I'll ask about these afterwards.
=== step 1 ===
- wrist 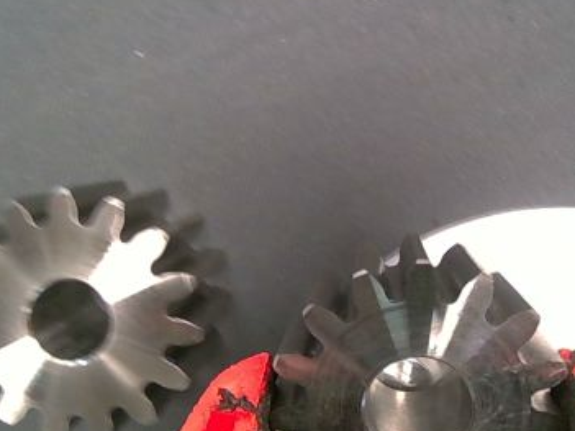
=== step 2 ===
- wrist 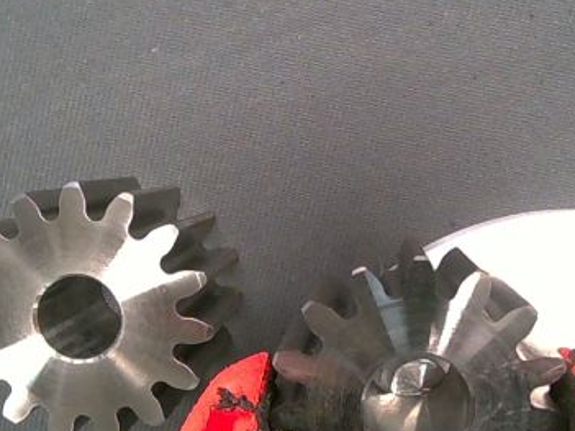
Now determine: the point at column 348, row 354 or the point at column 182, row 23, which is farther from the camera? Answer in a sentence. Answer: Between the point at column 348, row 354 and the point at column 182, row 23, the more distant from the lens is the point at column 182, row 23.
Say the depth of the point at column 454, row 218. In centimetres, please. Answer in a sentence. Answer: Seen from the camera, the point at column 454, row 218 lies at a depth of 13.9 cm.
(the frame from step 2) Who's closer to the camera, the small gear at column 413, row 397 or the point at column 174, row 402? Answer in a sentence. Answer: Of the point at column 174, row 402 and the small gear at column 413, row 397, the one nearer the lens is the small gear at column 413, row 397.
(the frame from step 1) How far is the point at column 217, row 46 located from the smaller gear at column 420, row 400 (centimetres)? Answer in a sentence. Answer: The real-world distance between the point at column 217, row 46 and the smaller gear at column 420, row 400 is approximately 9.3 cm.
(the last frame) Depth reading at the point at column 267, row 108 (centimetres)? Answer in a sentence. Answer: The estimated depth of the point at column 267, row 108 from the camera is 14.2 cm.
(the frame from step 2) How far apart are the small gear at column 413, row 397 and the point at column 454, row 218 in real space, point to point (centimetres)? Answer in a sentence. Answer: The direct distance between the small gear at column 413, row 397 and the point at column 454, row 218 works out to 6.1 cm.
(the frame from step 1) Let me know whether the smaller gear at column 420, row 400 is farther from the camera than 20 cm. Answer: No
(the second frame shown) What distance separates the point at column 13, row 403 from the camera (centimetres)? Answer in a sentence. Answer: Measured from the camera, the point at column 13, row 403 is 12.5 cm away.
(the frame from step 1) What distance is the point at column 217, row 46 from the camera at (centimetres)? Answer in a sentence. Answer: Along the camera's viewing axis, the point at column 217, row 46 is 14.4 cm out.
